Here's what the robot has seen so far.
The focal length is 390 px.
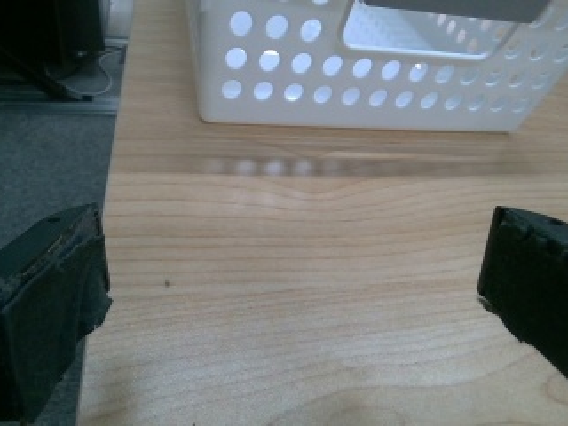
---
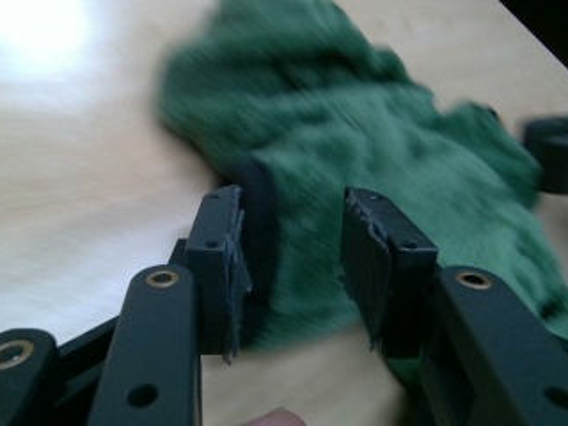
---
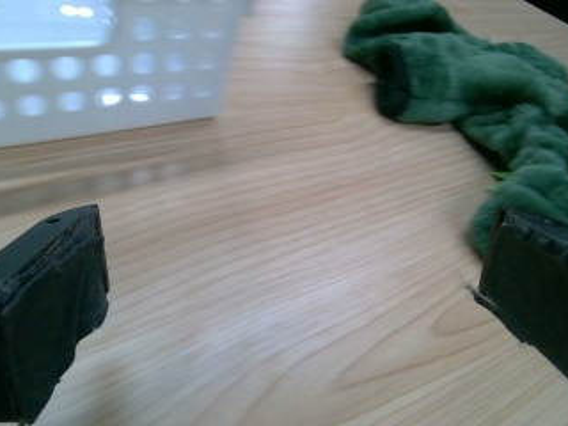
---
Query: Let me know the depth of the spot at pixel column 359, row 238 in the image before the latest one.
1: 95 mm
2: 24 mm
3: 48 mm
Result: 1: 95 mm
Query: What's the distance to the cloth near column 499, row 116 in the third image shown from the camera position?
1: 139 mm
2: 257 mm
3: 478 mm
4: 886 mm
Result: 2: 257 mm
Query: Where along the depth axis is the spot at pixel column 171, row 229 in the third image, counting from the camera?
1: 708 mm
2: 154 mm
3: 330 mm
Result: 2: 154 mm
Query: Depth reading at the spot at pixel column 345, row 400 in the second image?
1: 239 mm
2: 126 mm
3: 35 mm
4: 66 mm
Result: 2: 126 mm
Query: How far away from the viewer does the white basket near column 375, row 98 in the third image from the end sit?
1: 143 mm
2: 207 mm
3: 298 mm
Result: 2: 207 mm
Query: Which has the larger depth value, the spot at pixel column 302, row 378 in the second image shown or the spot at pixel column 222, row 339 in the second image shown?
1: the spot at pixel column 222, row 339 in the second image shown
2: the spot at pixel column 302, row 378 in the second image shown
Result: 2: the spot at pixel column 302, row 378 in the second image shown
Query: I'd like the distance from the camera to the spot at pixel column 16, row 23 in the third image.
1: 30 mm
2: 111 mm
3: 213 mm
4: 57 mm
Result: 3: 213 mm
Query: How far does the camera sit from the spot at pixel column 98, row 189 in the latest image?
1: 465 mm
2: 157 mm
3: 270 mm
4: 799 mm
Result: 2: 157 mm
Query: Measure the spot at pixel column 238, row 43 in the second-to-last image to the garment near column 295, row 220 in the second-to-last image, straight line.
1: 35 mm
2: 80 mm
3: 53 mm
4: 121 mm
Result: 2: 80 mm
